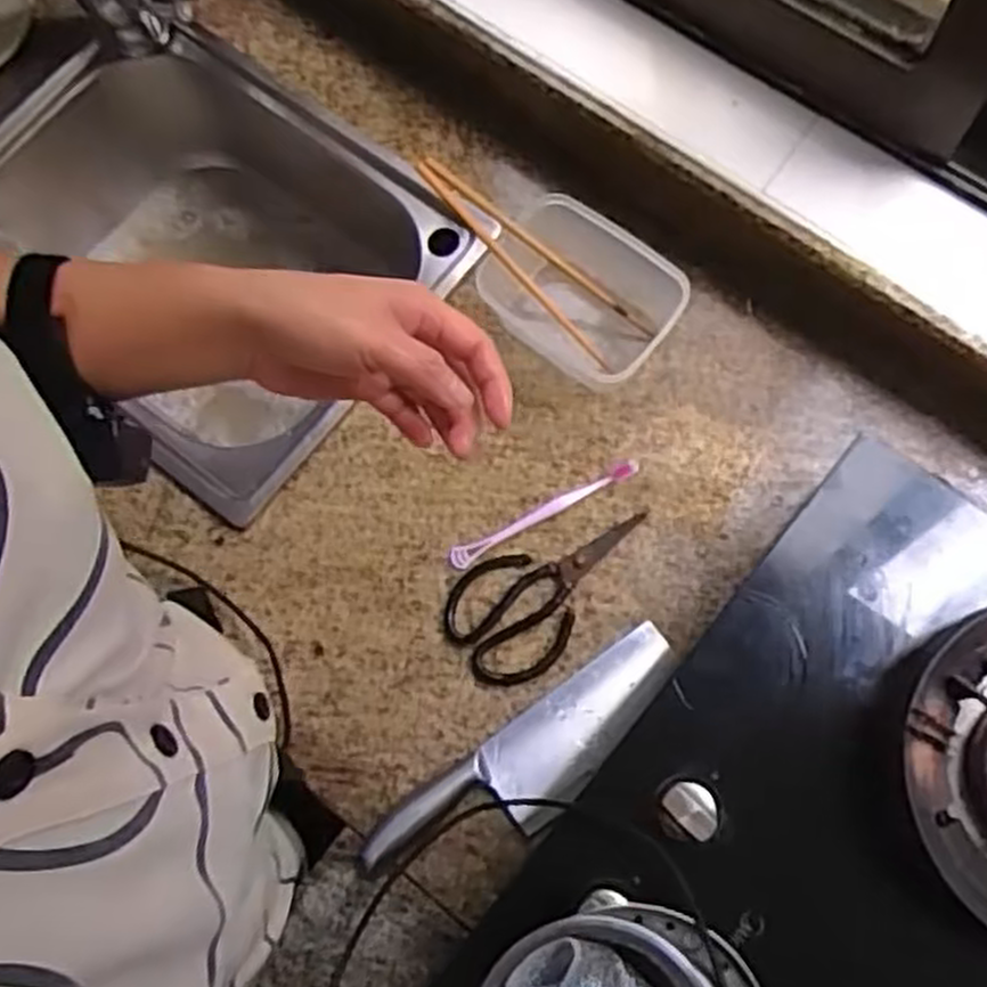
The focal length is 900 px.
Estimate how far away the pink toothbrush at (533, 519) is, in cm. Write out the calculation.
Opposite edges: (448, 564), (638, 468)
Physical span across the line of sight: about 17.8 cm
Apparent span = sqrt((638 - 448)^2 + (564 - 468)^2) = 213 px
Distance = focal length * physical span / apparent span = 900 * 17.8 / 213 = 75.2 cm
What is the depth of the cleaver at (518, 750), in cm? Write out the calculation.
Opposite edges: (366, 874), (671, 649)
Physical span across the line of sight: about 29.3 cm
Apparent span = sqrt((671 - 366)^2 + (874 - 649)^2) = 379 px
Distance = focal length * physical span / apparent span = 900 * 29.3 / 379 = 69.6 cm
